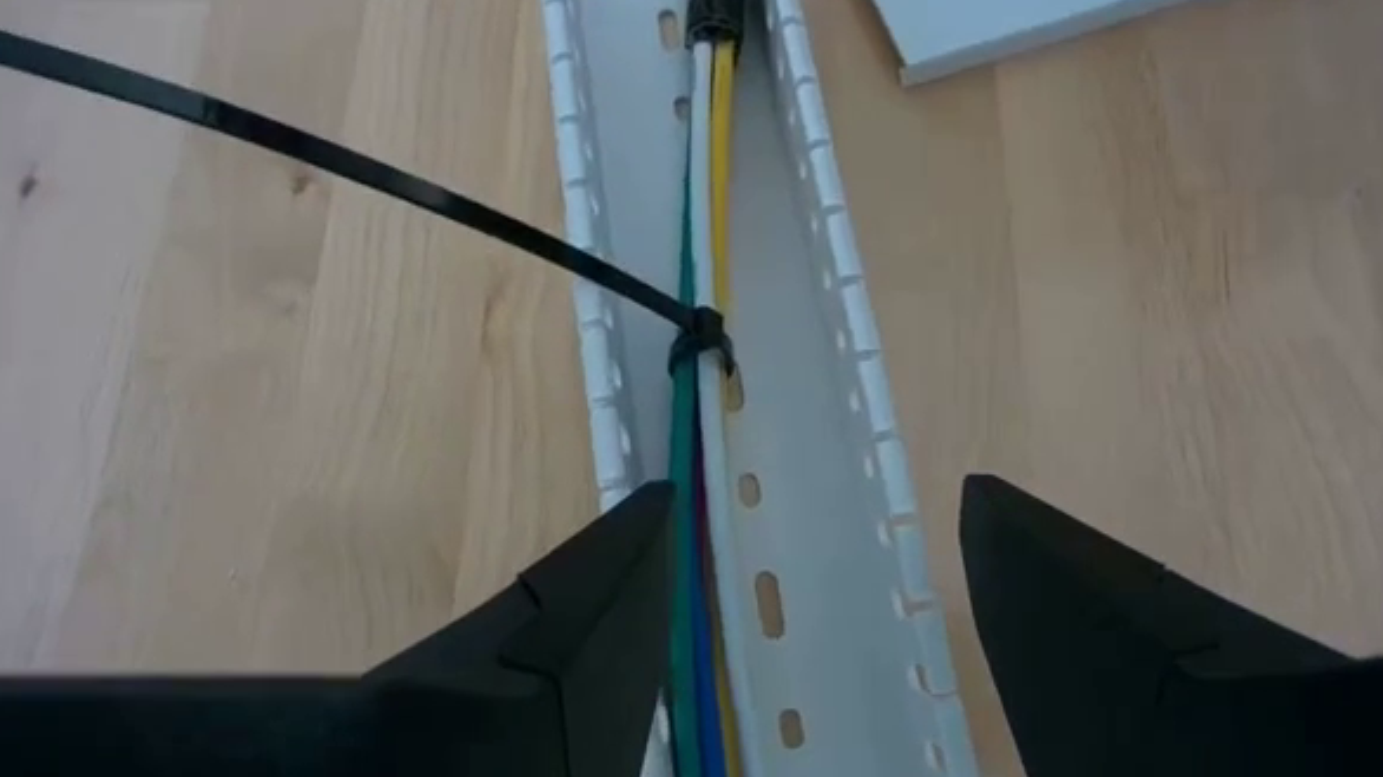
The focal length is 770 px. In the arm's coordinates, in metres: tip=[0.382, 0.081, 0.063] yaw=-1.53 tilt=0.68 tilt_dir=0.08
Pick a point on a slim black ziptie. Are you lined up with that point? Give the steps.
Slim black ziptie: at (253, 131)
Where the gripper would land if lowered vertically: (802, 557)
Offset right in the picture ~ -0.078 m
Offset up in the picture ~ 0.050 m
Picture right, in the arm's axes = (cos(yaw), sin(yaw)) = (cos(-1.53), sin(-1.53)) = (0.041, -0.999)
Picture up, in the arm's axes = (-sin(yaw), cos(yaw)) = (0.999, 0.041)
Move = offset right * picture right + offset up * picture up = -0.078 * (0.041, -0.999) + 0.050 * (0.999, 0.041) = (0.047, 0.080) m
Goal = tip + move = (0.382, 0.081) + (0.047, 0.080) = (0.429, 0.161) m
Distance to move = sqrt(0.047**2 + 0.080**2) = 0.093 m
Lined up (within 0.02 m)? 0.093 >= 0.02, so no
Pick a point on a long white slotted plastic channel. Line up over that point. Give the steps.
Long white slotted plastic channel: at (850, 671)
Where the gripper would land if lowered vertically: (802, 557)
Offset right in the picture ~ 0.010 m
Offset up in the picture ~ -0.022 m
Picture right, in the arm's axes = (cos(yaw), sin(yaw)) = (cos(-1.53), sin(-1.53)) = (0.041, -0.999)
Picture up, in the arm's axes = (-sin(yaw), cos(yaw)) = (0.999, 0.041)
Move = offset right * picture right + offset up * picture up = 0.010 * (0.041, -0.999) + (-0.022) * (0.999, 0.041) = (-0.022, -0.011) m
Goal = tip + move = (0.382, 0.081) + (-0.022, -0.011) = (0.360, 0.070) m
Distance to move = sqrt((-0.022)**2 + (-0.011)**2) = 0.025 m
Lined up before the move (within 0.02 m)? 0.025 >= 0.02, so no
